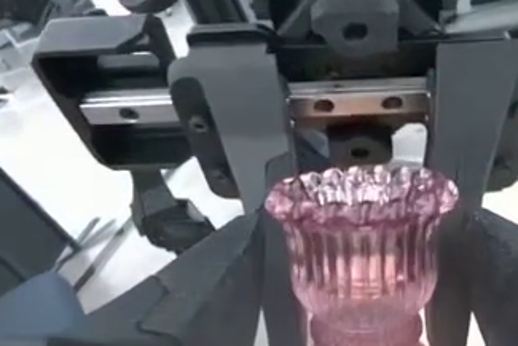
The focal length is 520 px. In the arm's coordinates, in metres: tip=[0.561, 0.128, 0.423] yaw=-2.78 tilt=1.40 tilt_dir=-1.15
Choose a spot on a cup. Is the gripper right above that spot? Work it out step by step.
Cup: at (357, 211)
Going straight down, the gripper lands at: (369, 229)
Gap right in the picture ≈ 0.002 m
Gap up in the picture ≈ -0.012 m, after correcting for the viewing angle (in raw pixels, the point is above the landing spot)
Picture right, in the arm's axes = (cos(yaw), sin(yaw)) = (cos(-2.78), sin(-2.78)) = (-0.935, -0.354)
Picture up, in the arm's axes = (-sin(yaw), cos(yaw)) = (0.354, -0.935)
Move = gap right · picture right + gap up · picture up = 0.002 · (-0.935, -0.354) + (-0.012) · (0.354, -0.935) = (-0.006, 0.011) m
New position = tip + move = (0.561, 0.128) + (-0.006, 0.011) = (0.555, 0.139) m
Length of the move = √((-0.006)² + 0.011²) = 0.013 m
Lined up (within 0.02 m)? 0.013 < 0.02, so yes
